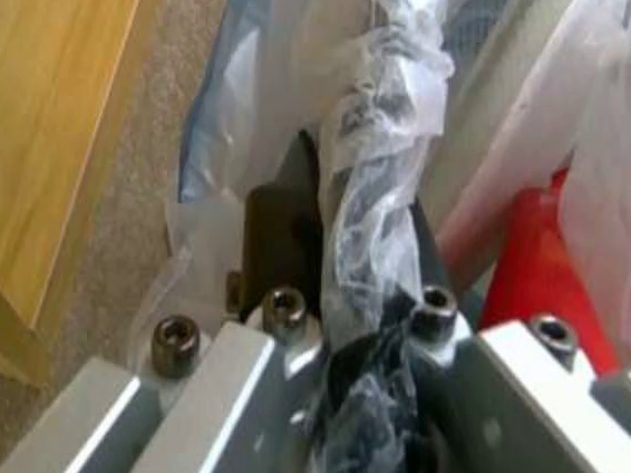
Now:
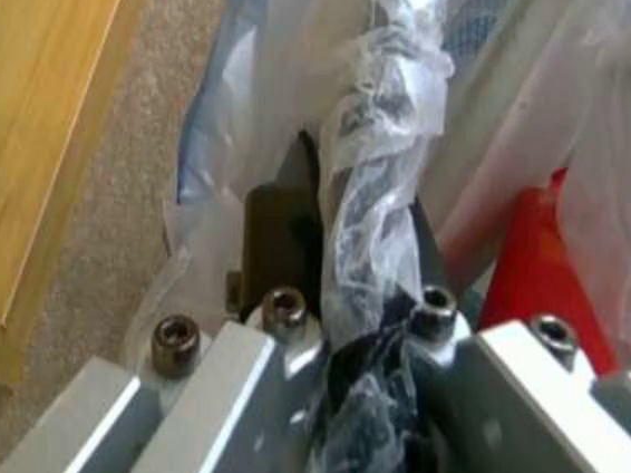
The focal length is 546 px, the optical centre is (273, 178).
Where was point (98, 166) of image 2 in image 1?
[119, 163]
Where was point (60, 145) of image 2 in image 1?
[85, 146]
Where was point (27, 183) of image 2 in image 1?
[53, 186]
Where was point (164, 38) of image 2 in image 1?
[181, 31]
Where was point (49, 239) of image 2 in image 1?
[74, 239]
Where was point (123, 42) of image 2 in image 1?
[142, 38]
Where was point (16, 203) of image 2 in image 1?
[42, 206]
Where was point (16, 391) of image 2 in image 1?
[43, 390]
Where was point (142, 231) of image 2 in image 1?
[164, 227]
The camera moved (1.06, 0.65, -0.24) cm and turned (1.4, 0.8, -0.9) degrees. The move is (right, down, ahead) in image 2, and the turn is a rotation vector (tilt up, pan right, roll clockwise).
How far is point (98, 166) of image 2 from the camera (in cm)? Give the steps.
Match in image 1: (119, 163)
Lens distortion: small
With the camera's turn undone = (119, 163) rotated by (-1.4, -0.8, 0.9) degrees = (111, 174)
Shift in x = 111 − 98 = 13 px
Pixels from centre = 111 − 273 = -162 px
Depth = (focal length × move right − pixels from centre × move ahead) / shift = (546 × 1.06 − (-162) × (-0.24)) / 13 = (578.76 − 38.88) / 13 = 539.88 / 13 = 41.5 cm
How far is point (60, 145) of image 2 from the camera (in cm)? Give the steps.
Match in image 1: (85, 146)
Lens distortion: small, but non-square pixels can throw off triangulation
Depth by eye ≈ 32.4 cm
